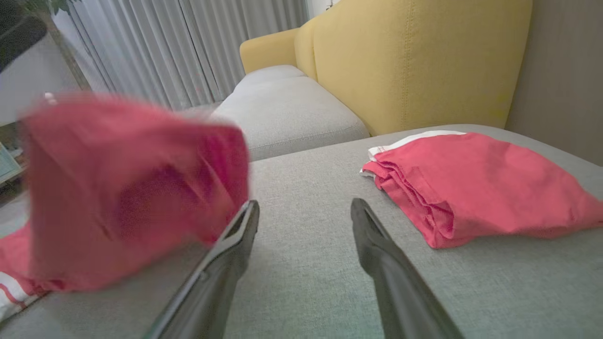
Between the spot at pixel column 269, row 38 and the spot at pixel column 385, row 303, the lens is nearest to the spot at pixel column 385, row 303.
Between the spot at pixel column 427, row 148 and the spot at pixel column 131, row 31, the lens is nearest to the spot at pixel column 427, row 148.
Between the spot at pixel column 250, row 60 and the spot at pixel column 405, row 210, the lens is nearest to the spot at pixel column 405, row 210.
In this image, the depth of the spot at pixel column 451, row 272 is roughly 17.0 cm.
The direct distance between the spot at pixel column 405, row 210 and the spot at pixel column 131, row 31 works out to 407.8 cm.
